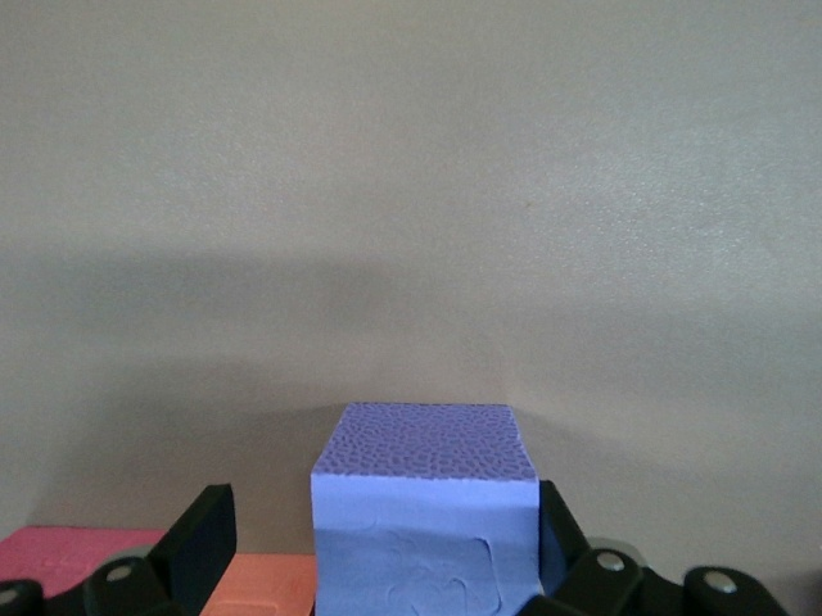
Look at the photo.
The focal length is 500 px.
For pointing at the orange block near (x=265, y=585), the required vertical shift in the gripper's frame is down.
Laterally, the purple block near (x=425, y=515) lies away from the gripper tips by 14mm right.
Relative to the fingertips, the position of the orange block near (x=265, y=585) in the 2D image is lower.
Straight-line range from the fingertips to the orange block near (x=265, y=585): 66mm.
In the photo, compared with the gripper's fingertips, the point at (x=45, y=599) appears lower.
